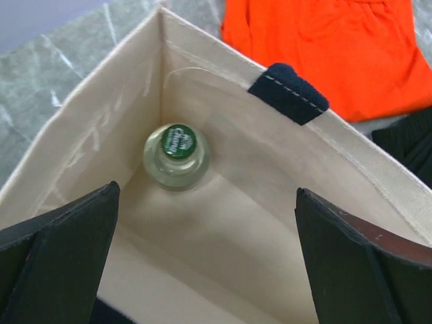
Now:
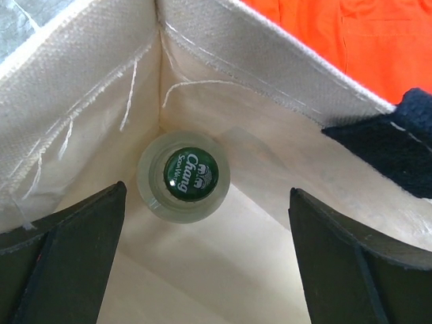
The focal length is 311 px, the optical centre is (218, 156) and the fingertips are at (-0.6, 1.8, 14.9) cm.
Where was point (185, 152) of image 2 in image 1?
[174, 126]
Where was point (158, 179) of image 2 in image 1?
[158, 152]
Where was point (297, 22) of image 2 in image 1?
[266, 47]
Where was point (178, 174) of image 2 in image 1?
[169, 141]
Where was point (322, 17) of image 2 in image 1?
[284, 43]
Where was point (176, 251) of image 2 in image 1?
[179, 228]
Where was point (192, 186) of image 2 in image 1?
[179, 148]
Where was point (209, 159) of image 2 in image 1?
[190, 131]
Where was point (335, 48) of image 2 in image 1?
[296, 66]
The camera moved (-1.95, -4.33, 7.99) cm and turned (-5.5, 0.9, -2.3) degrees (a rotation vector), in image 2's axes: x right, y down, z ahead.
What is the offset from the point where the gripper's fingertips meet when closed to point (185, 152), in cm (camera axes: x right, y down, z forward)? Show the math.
Same point in image 1: (174, 126)
Lens distortion: small
Without the rotation = (174, 126) rotated by (5.5, -0.9, 2.3) degrees = (170, 94)
Disparity in y = 94 − 152 = -58 px
Pixels from centre = 94 − 156 = -62 px
Depth = (focal length × move down − pixels from centre × move ahead) / disparity = (311 × (-4.33) − (-62) × 7.99) / (-58) = (-1346.63 − (-495.38)) / (-58) = -851.25 / (-58) = 14.7 cm
Right of the camera = (x − centre x) × depth / focal length = (185 − 218) × 14.7 / 311 = -1.6 cm
Down from the camera = (y − centre y) × depth / focal length = (152 − 156) × 14.7 / 311 = -0.2 cm
From the fingertips = (right, down, depth) − fingertips = (-1.6, -0.2, 14.7) − (-0.6, 1.8, 14.9) = (-1.0, -2.0, -0.2) cm
Between the fingers? maybe
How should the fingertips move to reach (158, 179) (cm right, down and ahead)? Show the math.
Same point in image 1: (158, 152)
Lens distortion: small
Without the rotation = (158, 152) rotated by (5.5, -0.9, 2.3) degrees = (153, 119)
Disparity in y = 119 − 179 = -60 px
Pixels from centre = 119 − 156 = -37 px
Depth = (focal length × move down − pixels from centre × move ahead) / disparity = (311 × (-4.33) − (-37) × 7.99) / (-60) = (-1346.63 − (-295.63)) / (-60) = -1051 / (-60) = 17.5 cm
Right of the camera = (x − centre x) × depth / focal length = (158 − 218) × 17.5 / 311 = -3.4 cm
Down from the camera = (y − centre y) × depth / focal length = (179 − 156) × 17.5 / 311 = 1.3 cm
From the fingertips = (right, down, depth) − fingertips = (-3.4, 1.3, 17.5) − (-0.6, 1.8, 14.9) = (-2.8, -0.5, 2.6) cm
Between the fingers? no
